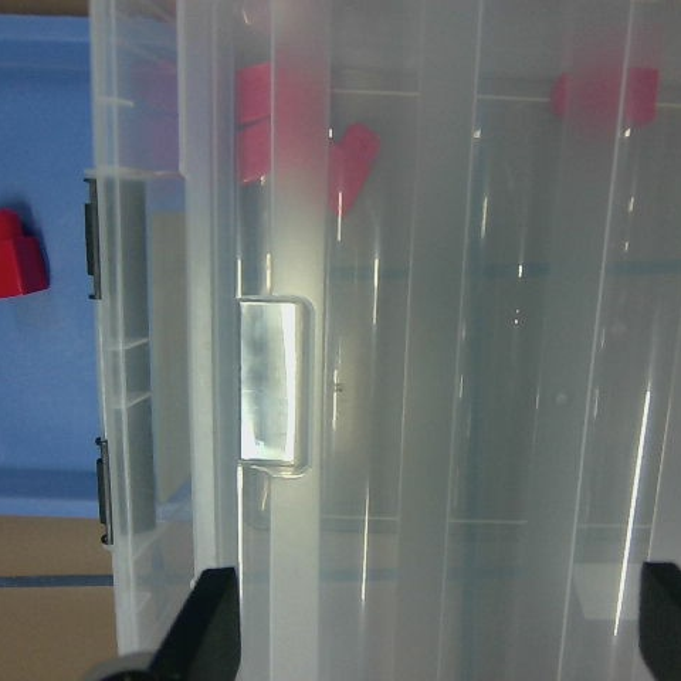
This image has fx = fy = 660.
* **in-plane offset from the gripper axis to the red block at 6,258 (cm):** left by 25.7, then up by 8.1
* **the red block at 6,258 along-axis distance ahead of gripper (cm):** 27.1
